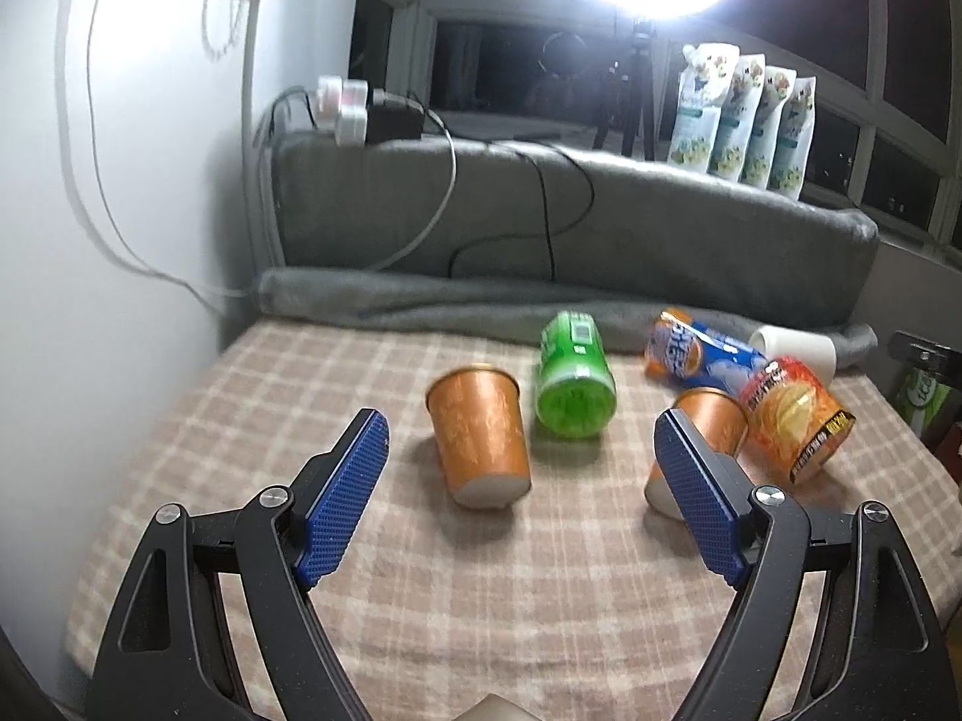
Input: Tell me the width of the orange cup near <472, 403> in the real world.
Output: around 6 centimeters
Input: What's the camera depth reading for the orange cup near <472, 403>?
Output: around 26 centimeters
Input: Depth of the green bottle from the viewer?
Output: around 30 centimeters
